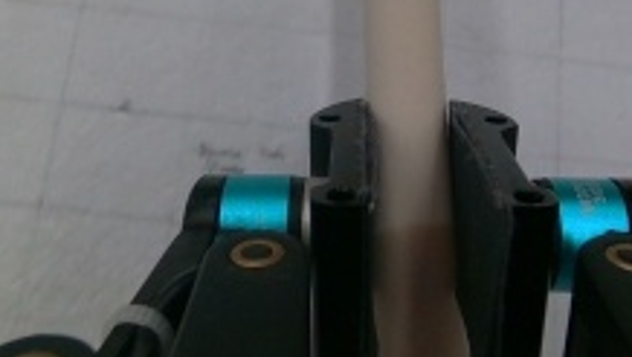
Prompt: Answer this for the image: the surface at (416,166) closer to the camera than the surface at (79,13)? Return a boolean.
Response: true

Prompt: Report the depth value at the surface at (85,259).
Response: 112 mm

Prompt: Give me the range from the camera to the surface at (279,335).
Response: 55 mm

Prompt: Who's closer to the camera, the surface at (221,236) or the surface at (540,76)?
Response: the surface at (221,236)

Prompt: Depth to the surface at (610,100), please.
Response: 118 mm

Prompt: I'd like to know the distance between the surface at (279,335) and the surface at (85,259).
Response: 68 mm

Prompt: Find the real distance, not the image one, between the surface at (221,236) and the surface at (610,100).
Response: 85 mm

